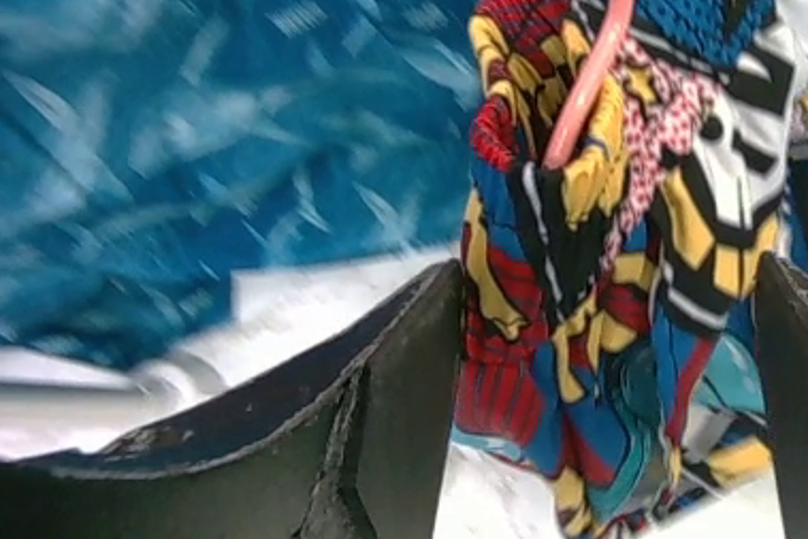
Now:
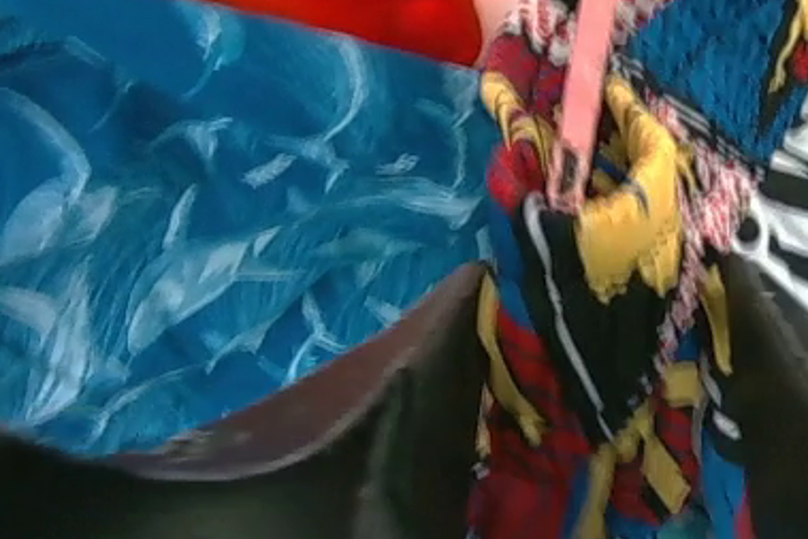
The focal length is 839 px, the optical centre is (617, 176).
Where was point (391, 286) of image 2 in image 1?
[382, 178]
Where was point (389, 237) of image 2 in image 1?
[390, 122]
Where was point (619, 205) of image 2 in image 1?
moved
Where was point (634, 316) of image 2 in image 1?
moved
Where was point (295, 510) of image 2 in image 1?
on the gripper
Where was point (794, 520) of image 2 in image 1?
on the gripper
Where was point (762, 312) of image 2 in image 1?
on the gripper
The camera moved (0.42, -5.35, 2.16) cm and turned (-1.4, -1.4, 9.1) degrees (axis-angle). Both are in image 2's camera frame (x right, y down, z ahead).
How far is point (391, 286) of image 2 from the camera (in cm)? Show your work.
In image 1: (382, 178)
Lens distortion: small
With the camera's turn undone = (382, 178) rotated by (1.4, 1.4, -9.1) degrees = (406, 193)
Disparity in y = 193 - 286 = -93 px
Pixels from centre = 193 - 176 = 17 px
Depth = (focal length * move down - pixels from centre * move ahead) / disparity = (839 * (-5.35) - 17 * 2.16) / (-93) = (-4488.65 - 36.72) / (-93) = -4525.37 / (-93) = 48.7 cm
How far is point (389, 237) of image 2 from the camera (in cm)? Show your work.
In image 1: (390, 122)
Lens distortion: small
With the camera's turn undone = (390, 122) rotated by (1.4, 1.4, -9.1) degrees = (404, 137)
Disparity in y = 137 - 237 = -100 px
Pixels from centre = 137 - 176 = -39 px
Depth = (focal length * move down - pixels from centre * move ahead) / disparity = (839 * (-5.35) - (-39) * 2.16) / (-100) = (-4488.65 - (-84.24)) / (-100) = -4404.41 / (-100) = 44.0 cm
